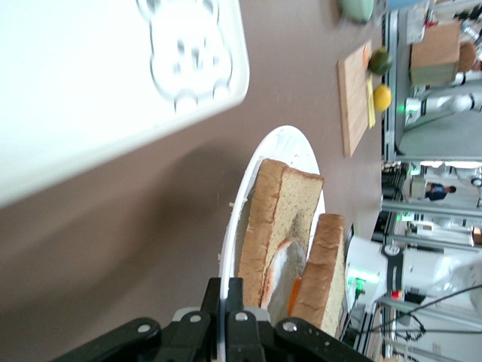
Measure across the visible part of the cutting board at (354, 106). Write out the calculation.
Real span ≈ 25.6 cm
Opposite edges: (354, 51), (354, 151)
Span in the image = 151 − 51 = 100 px
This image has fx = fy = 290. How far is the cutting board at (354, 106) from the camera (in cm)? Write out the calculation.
Distance from the camera = focal length × real span ÷ span in the image = 290 × 25.6 ÷ 100 = 74.2 cm
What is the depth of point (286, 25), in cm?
42.8
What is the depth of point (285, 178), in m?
0.194
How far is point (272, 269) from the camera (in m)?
0.196
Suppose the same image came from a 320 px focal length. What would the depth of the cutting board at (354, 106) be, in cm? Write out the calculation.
Distance from the camera = focal length × real span ÷ span in the image = 320 × 25.6 ÷ 100 = 81.9 cm
